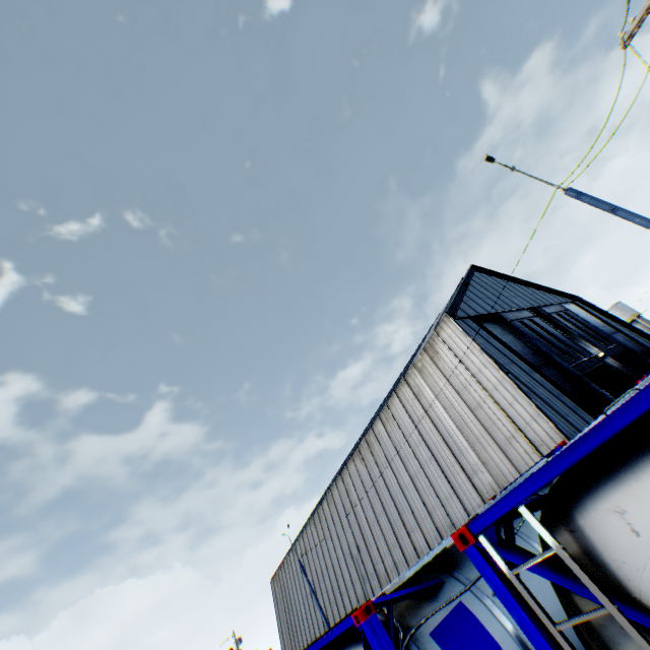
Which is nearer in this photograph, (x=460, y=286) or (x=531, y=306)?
(x=460, y=286)

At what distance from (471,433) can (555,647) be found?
673 inches

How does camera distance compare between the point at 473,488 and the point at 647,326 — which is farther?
the point at 647,326

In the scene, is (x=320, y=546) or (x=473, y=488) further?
(x=320, y=546)

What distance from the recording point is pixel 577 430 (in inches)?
591

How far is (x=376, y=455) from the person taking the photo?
83.1 ft

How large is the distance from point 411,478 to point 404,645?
19.3m

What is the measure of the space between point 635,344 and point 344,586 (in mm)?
32733

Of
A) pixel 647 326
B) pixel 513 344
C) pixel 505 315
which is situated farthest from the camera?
pixel 647 326

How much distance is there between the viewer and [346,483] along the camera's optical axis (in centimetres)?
2903

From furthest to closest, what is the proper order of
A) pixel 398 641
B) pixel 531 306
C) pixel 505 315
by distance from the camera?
pixel 531 306 → pixel 505 315 → pixel 398 641

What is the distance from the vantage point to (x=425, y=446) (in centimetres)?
2077

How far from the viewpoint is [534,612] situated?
7.93 ft

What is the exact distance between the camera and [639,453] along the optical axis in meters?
1.95

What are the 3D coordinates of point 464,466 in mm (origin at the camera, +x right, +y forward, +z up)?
(7741, 18016, -7854)

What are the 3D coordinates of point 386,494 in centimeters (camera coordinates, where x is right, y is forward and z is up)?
(454, 2400, -1249)

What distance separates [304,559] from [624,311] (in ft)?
195

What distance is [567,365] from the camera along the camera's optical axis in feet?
64.7

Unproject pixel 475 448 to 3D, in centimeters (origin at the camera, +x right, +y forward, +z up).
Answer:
(809, 1744, -662)

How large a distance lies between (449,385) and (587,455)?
59.5 ft

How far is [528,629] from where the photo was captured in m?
2.38

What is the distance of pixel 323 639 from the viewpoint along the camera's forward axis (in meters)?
4.83

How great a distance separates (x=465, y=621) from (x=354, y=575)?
28.3 metres
